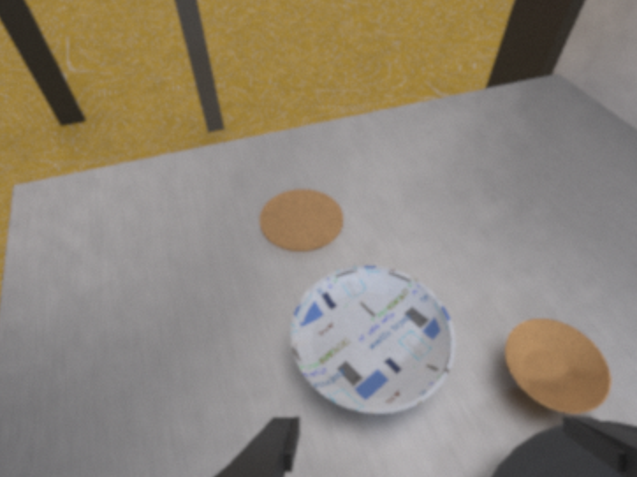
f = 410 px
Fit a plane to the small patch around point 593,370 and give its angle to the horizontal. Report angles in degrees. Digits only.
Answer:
41
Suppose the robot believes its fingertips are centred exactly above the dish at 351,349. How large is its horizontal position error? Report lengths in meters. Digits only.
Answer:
0.131
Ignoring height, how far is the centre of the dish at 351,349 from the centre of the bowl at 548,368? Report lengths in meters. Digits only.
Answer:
0.156
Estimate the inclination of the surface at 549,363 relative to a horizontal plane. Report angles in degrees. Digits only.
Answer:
1
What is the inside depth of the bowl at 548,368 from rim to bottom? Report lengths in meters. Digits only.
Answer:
0.018
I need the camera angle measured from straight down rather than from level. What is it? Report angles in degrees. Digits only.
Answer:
42
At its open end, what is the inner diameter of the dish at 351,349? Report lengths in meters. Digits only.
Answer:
0.137
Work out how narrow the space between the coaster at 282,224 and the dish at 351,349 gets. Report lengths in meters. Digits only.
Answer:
0.054
